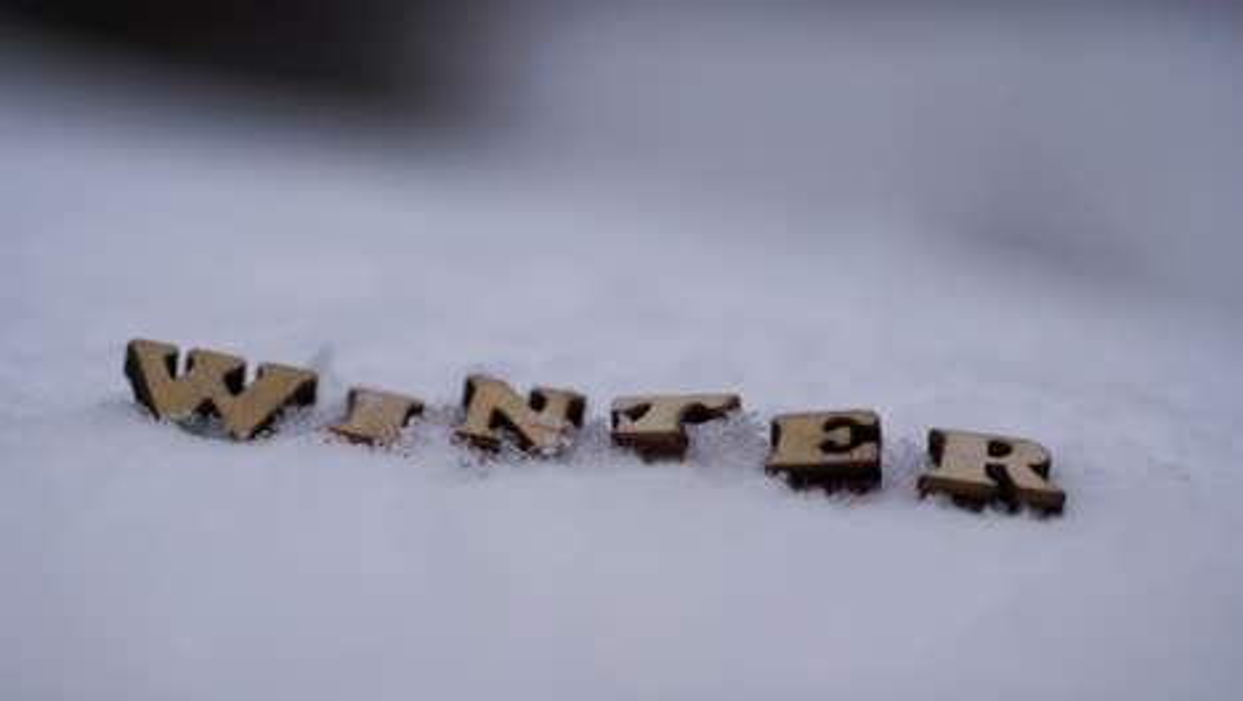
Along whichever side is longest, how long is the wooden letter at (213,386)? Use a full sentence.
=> The longest visible dimension of the wooden letter at (213,386) is 0.021 m.
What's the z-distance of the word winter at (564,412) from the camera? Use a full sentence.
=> From where the picture was taken, the word winter at (564,412) is about 0.136 m away.
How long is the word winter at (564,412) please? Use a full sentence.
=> At full length, the word winter at (564,412) measures close to 0.103 m.
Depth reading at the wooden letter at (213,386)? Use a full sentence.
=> Relative to the camera, the wooden letter at (213,386) sits at a depth of 0.138 m.
